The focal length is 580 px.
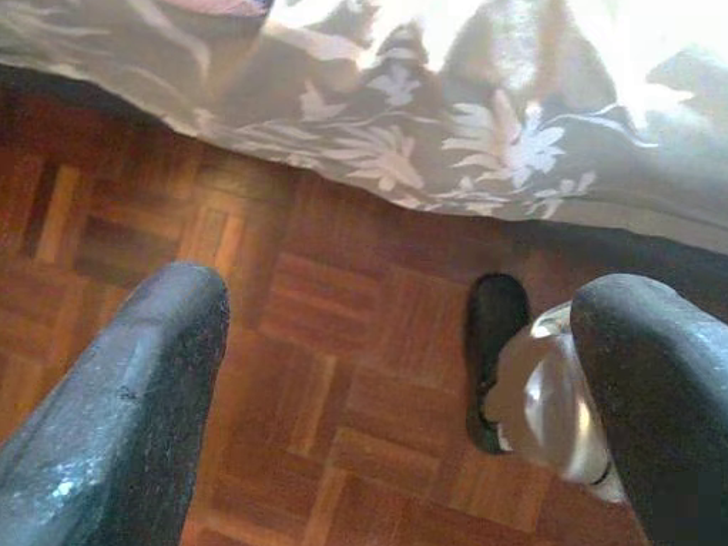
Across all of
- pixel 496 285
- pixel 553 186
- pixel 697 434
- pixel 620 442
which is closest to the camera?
pixel 697 434

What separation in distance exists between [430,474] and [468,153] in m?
0.512

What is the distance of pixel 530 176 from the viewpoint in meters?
0.341

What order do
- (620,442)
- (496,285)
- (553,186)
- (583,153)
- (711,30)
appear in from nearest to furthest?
1. (620,442)
2. (711,30)
3. (583,153)
4. (553,186)
5. (496,285)

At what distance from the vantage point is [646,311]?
85 mm

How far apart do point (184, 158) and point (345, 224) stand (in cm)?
22.4

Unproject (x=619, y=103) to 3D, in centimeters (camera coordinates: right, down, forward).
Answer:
(11.5, -7.7, 25.9)

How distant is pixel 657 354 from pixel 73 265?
2.645 ft

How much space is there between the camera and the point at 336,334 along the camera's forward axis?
731 millimetres

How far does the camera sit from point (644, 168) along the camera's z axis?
0.293 meters

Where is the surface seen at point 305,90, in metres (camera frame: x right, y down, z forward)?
(-0.032, -0.099, 0.312)

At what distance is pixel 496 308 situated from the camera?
67.9 centimetres

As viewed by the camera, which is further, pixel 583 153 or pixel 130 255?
pixel 130 255

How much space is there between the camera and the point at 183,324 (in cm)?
7.8

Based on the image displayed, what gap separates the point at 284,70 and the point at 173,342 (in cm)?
25.2

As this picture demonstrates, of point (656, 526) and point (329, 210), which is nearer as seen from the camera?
point (656, 526)

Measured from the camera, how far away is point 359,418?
0.737 meters

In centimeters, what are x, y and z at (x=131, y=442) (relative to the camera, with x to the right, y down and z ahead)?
(-2.5, 1.8, 6.0)

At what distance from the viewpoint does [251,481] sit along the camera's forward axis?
75.6cm

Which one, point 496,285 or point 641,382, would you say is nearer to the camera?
point 641,382

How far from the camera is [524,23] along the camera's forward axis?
248 millimetres

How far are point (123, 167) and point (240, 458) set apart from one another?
409mm
